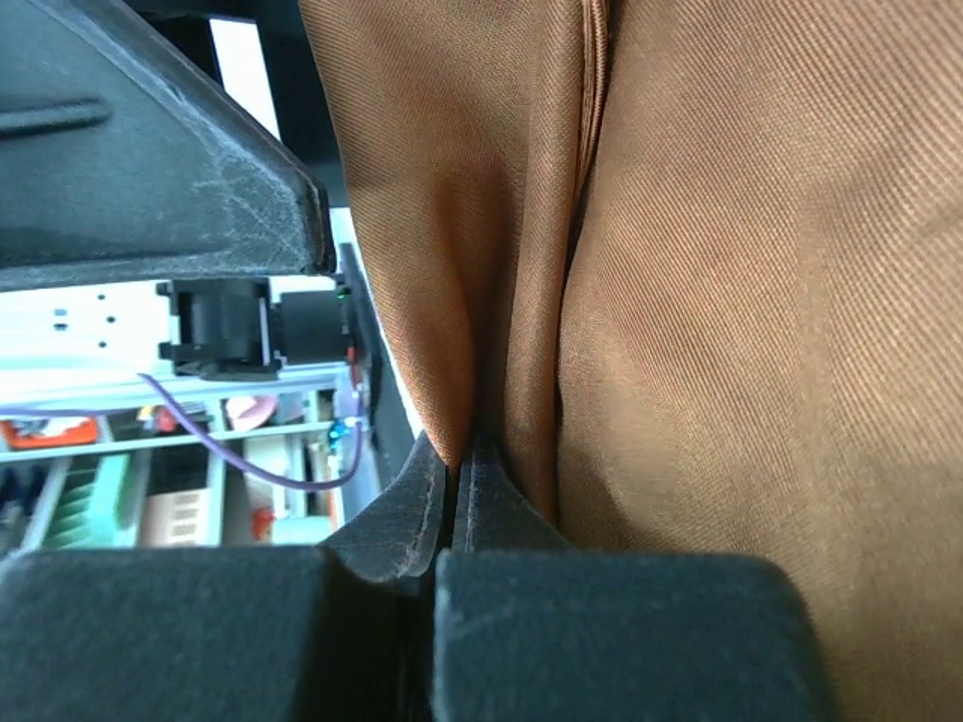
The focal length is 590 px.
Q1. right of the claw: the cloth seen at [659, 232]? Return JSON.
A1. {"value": true}

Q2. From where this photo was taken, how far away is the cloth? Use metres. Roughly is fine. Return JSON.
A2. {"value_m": 0.09}

